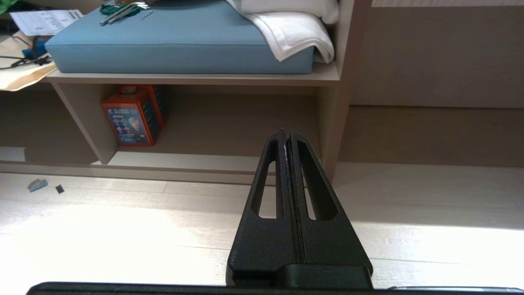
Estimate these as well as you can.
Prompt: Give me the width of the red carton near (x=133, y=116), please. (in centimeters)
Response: 15.6cm or so.

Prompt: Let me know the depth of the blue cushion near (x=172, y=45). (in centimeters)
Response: I'd estimate 67.4cm.

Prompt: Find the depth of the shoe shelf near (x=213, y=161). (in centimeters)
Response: Around 96.3cm.

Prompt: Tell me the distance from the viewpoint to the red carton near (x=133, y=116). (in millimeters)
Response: About 941mm from the camera.

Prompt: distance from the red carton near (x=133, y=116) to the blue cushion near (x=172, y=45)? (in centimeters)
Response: I get 38.3cm.

